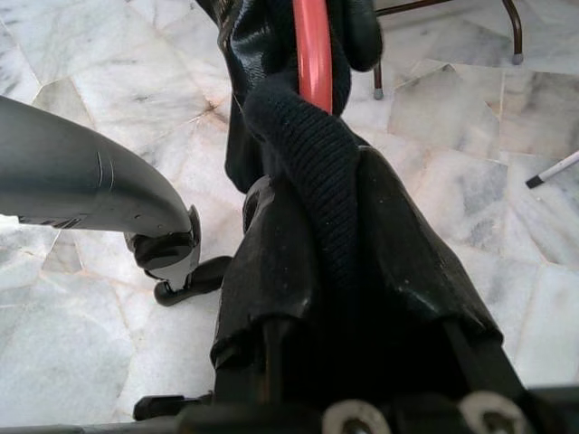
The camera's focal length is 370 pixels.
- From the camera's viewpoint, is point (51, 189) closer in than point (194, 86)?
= yes
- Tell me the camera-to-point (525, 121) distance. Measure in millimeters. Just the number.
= 1016
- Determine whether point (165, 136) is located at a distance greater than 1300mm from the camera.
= no
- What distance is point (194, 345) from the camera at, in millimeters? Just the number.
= 767
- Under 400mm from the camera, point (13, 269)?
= no
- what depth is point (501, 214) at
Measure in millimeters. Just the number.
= 901
